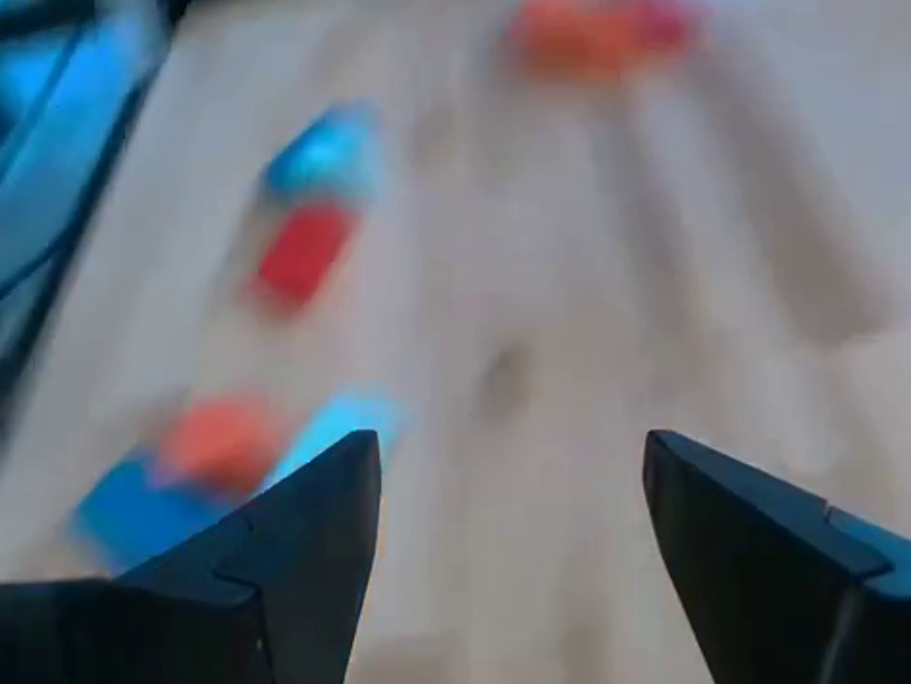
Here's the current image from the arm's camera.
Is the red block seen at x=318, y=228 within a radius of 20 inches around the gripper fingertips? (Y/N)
Y
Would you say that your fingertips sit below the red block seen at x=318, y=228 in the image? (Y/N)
Y.
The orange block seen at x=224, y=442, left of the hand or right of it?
Left, as far as I can tell.
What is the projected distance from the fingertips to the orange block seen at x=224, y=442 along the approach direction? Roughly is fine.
Roughly 5 inches.
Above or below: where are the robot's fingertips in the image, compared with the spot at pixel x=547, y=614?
The robot's fingertips appear above the spot at pixel x=547, y=614 in the image.
